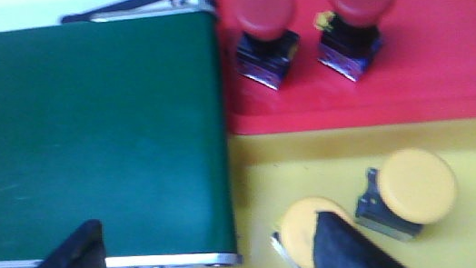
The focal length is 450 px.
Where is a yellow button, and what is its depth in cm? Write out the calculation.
Pixel: (417, 182)
Opposite edges: (398, 215), (436, 155)
Apparent size = sqrt((436 - 398)^2 + (215 - 155)^2) = 71 px
Real size ≈ 3.7 cm
Depth = focal length * real size / apparent size = 450 * 3.7 / 71 = 23.5 cm
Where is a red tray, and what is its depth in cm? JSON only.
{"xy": [435, 70], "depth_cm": 33.1}
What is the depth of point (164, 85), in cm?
27.3
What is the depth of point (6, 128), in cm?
27.5
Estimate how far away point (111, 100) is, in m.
0.274
